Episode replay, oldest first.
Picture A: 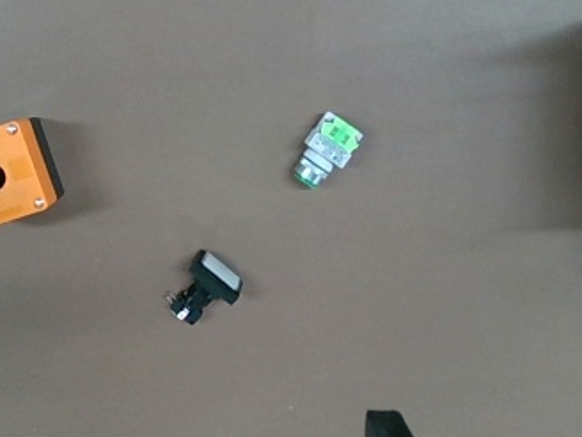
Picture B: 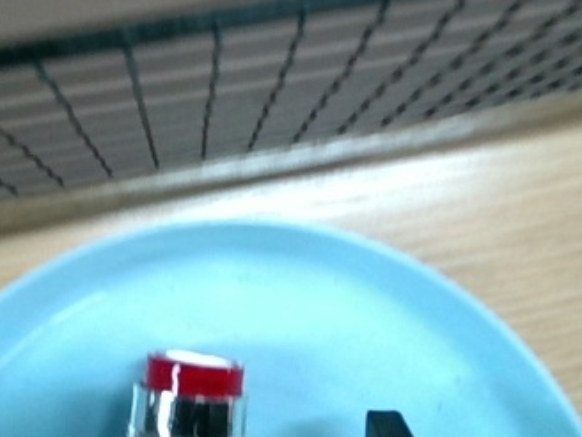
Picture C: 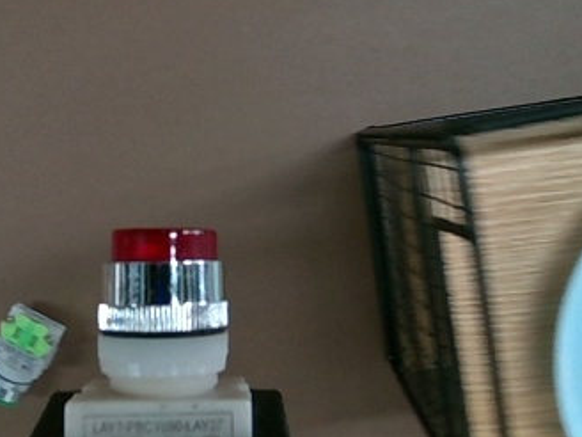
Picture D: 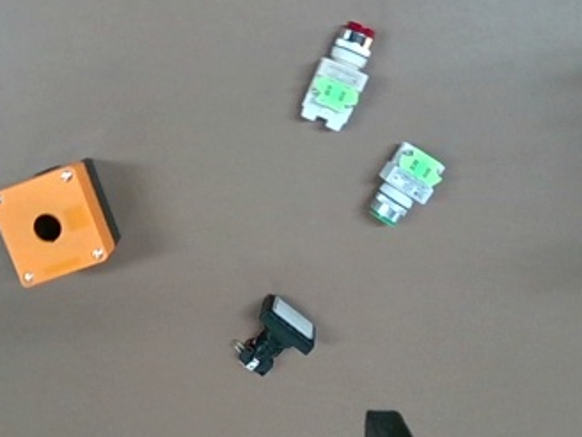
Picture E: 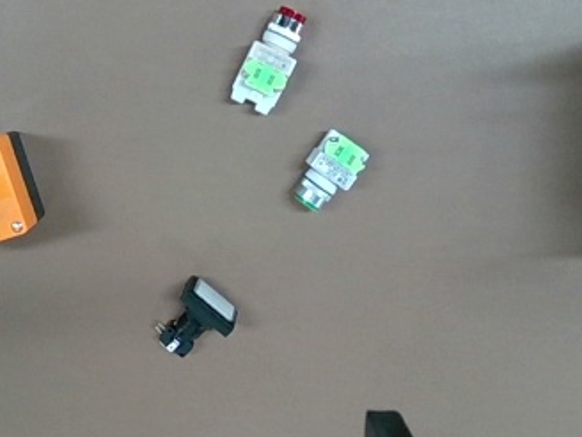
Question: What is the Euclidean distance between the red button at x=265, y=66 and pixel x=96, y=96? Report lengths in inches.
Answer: approx. 5.5 inches

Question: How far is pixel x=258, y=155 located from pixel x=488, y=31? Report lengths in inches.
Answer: approx. 8.4 inches

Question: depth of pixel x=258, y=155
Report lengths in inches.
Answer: approx. 22.5 inches

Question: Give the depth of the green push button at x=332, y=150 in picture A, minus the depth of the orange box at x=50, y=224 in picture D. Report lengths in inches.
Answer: 3.3 inches

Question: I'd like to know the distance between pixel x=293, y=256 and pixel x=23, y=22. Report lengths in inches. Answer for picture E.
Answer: approx. 11.6 inches

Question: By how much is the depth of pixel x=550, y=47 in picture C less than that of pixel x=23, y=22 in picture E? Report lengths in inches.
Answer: 2.7 inches

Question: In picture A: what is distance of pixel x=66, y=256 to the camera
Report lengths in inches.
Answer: approx. 24.5 inches

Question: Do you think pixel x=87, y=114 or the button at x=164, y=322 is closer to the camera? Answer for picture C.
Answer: the button at x=164, y=322

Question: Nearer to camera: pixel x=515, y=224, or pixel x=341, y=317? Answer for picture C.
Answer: pixel x=515, y=224

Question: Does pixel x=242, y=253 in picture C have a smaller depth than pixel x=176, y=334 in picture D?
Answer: yes

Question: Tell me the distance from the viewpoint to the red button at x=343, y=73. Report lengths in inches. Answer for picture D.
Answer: approx. 21.0 inches

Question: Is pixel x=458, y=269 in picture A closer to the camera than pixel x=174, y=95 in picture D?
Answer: no

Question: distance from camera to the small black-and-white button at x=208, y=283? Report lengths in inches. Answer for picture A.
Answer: approx. 23.9 inches

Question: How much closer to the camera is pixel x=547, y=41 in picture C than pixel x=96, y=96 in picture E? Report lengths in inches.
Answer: 3.5 inches

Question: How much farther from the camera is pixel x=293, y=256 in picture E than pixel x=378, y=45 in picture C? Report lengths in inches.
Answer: 5.6 inches

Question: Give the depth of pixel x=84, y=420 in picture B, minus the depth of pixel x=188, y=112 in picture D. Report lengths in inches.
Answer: -15.1 inches

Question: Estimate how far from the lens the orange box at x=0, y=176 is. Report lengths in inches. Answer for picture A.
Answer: approx. 21.4 inches

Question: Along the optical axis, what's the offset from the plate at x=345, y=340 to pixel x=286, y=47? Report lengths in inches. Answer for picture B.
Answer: approx. -2.9 inches

